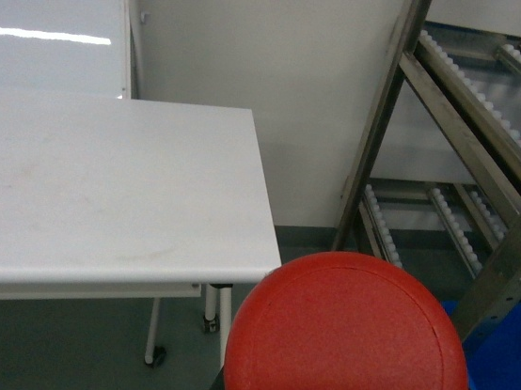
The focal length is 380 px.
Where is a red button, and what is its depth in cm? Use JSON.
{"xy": [346, 356], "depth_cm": 6.2}
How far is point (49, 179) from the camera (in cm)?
53.9
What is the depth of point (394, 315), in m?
0.06
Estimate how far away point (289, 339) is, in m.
0.06
